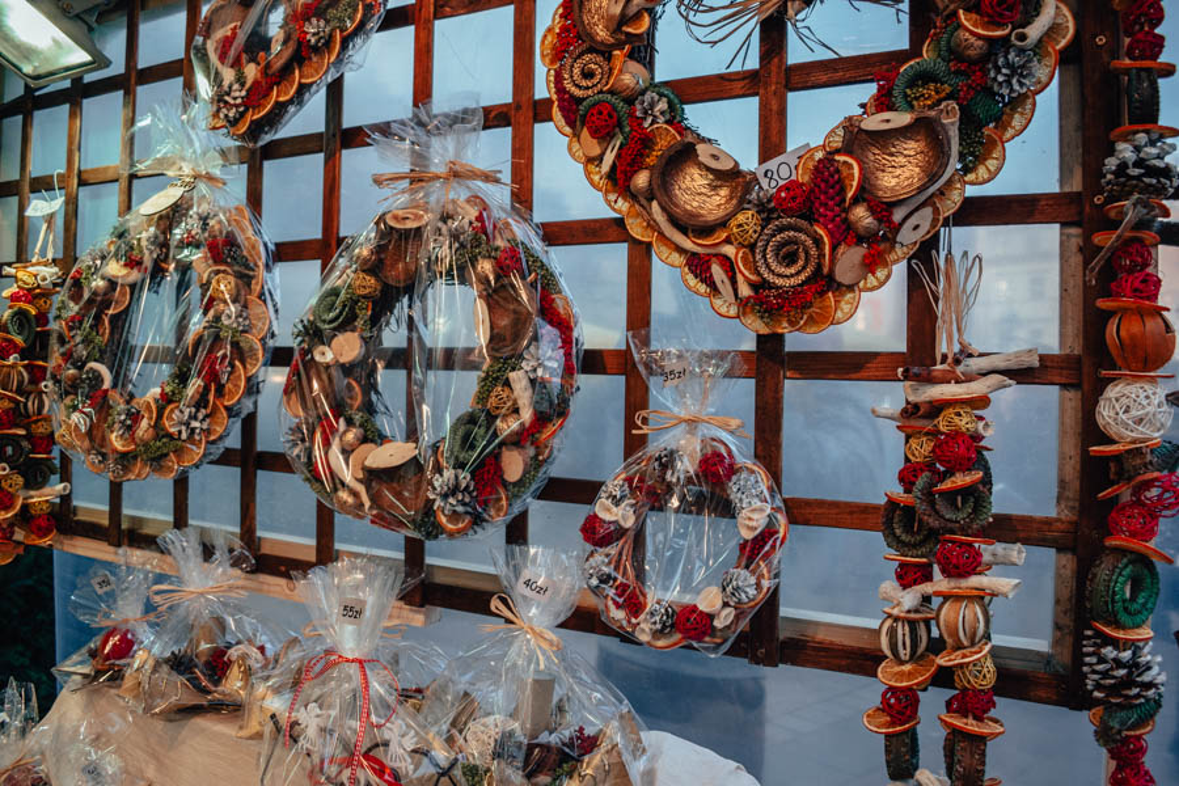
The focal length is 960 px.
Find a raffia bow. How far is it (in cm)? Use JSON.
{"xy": [681, 418], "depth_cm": 94.8}
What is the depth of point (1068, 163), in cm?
91.8
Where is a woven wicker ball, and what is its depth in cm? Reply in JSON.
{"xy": [1133, 410], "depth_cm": 82.1}
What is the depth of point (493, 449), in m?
0.979
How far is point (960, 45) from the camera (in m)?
0.851
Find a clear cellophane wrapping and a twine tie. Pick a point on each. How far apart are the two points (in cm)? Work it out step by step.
Clear cellophane wrapping: at (446, 345), depth ≈ 105.3 cm
Twine tie: at (531, 630), depth ≈ 94.6 cm
Difference across the image ≈ 30.3 cm
Depth difference = 105.3 - 94.6 = 10.7 cm
Total distance = sqrt(difference across the image^2 + depth difference^2) = sqrt(30.3^2 + 10.7^2) = 32.1 cm
